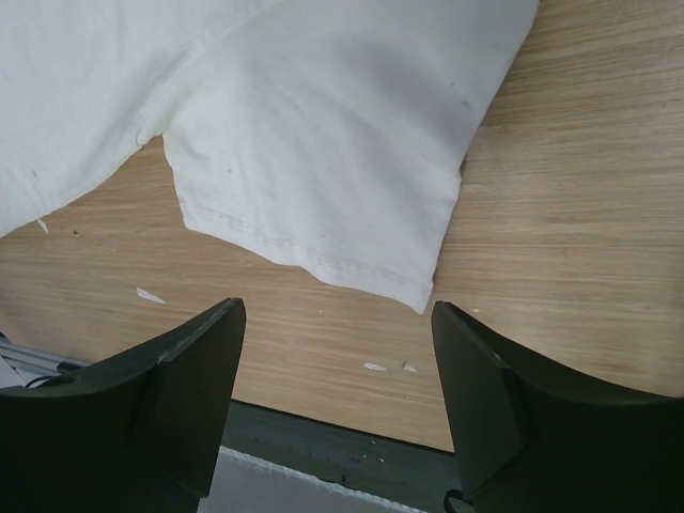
From the look of it, the point at (338, 262) is 0.27 meters from the camera.
The distance between the lens and the point at (41, 309) is 0.54 meters.
Of the point at (451, 460) and the point at (639, 250), the lower depth value goes to the point at (639, 250).
Comparing the point at (258, 17) with the point at (150, 351), the nearer to the camera is the point at (150, 351).
Seen from the camera, the point at (583, 50) lies at a depth of 0.16 meters.
distance from the point at (583, 50) to the point at (41, 309) is roughly 0.64 meters
